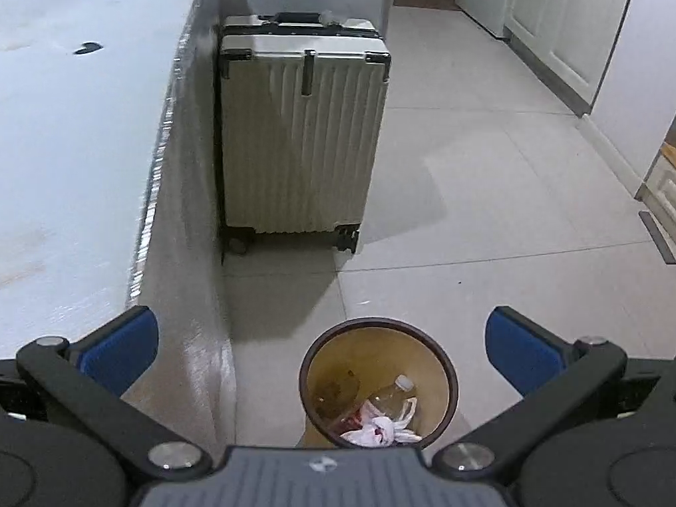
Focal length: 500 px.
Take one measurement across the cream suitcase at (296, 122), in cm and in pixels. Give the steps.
Real size ~ 53.6 cm
Edges: (285, 234), (308, 13)
Size in the image = sqrt((308 - 285)**2 + (234 - 13)**2) = 222 px
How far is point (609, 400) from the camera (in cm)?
8.0
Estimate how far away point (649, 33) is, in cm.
144.2
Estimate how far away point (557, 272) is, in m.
1.277
